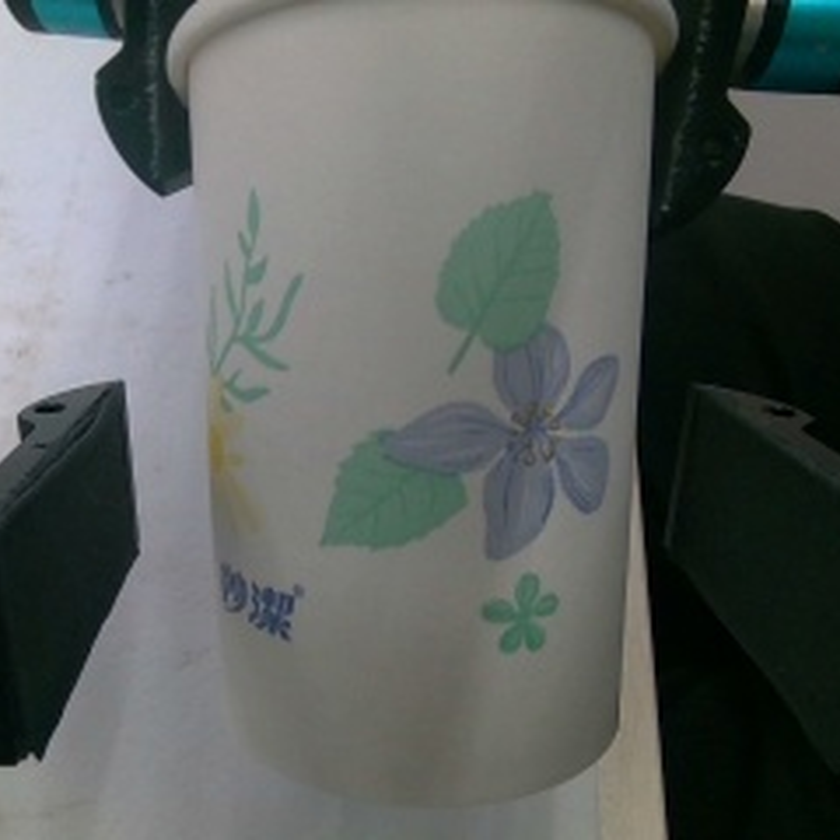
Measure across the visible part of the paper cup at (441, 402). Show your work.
True span ≈ 4.7 cm
Opposite edges: (211, 402), (635, 402)
Span in the image = 635 − 211 = 424 px
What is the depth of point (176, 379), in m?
0.20
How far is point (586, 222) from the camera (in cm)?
7.5
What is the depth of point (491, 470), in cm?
7.7
